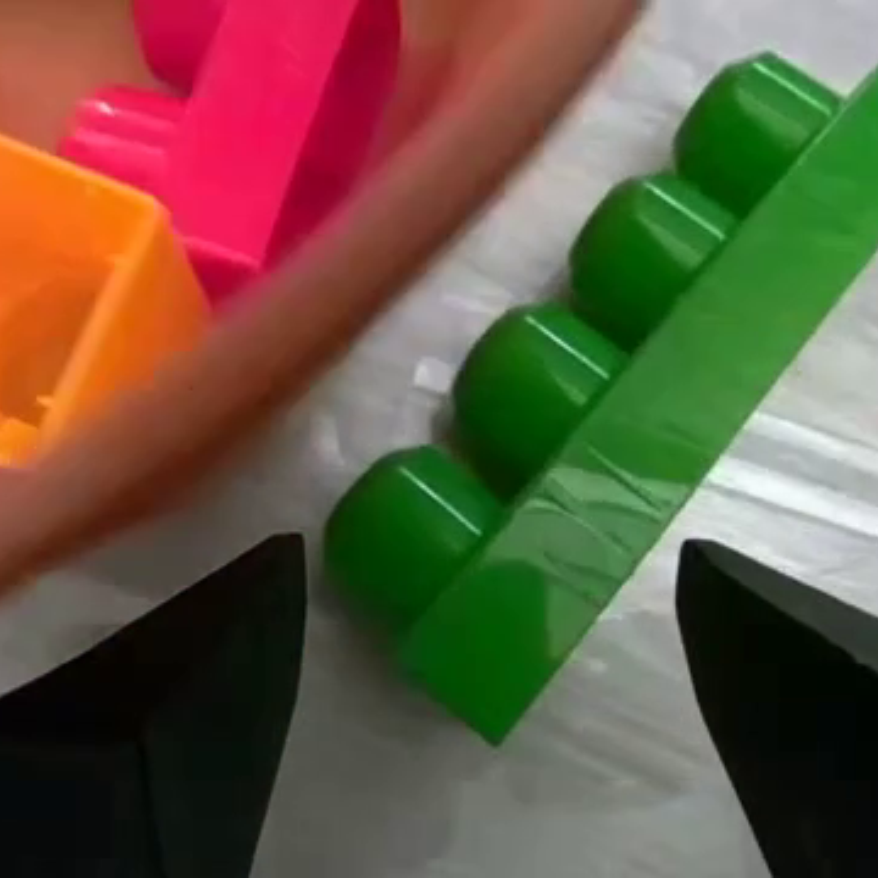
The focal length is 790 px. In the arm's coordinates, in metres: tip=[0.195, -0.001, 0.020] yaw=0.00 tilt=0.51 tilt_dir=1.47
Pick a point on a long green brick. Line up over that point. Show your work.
Long green brick: at (671, 367)
Where the gripper would land: (496, 574)
Error right in the picture ≈ 0.028 m
Error up in the picture ≈ 0.033 m
Picture right, in the arm's axes = (cos(yaw), sin(yaw)) = (cos(0.00), sin(0.00)) = (1.000, 0.000)
Picture up, in the arm's axes = (-sin(yaw), cos(yaw)) = (0.000, 1.000)
Move = error right · picture right + error up · picture up = 0.028 · (1.000, 0.000) + 0.033 · (0.000, 1.000) = (0.028, 0.033) m
Target = tip + move = (0.195, -0.001) + (0.028, 0.033) = (0.223, 0.032) m
Length of the move = √(0.028² + 0.033²) = 0.043 m
Already lined up (within 0.02 m)? 0.043 ≥ 0.02, so no
